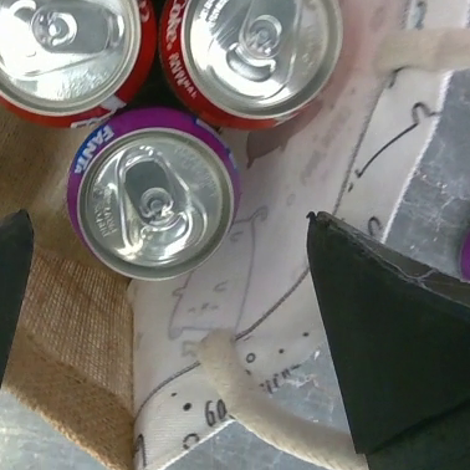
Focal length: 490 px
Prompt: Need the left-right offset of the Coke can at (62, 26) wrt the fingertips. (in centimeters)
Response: 3.3 left

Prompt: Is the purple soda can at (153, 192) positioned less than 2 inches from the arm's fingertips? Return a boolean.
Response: true

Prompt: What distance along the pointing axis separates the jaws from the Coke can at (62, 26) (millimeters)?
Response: 50

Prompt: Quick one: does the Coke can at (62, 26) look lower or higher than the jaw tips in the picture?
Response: higher

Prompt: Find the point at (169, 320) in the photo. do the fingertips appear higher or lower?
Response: higher

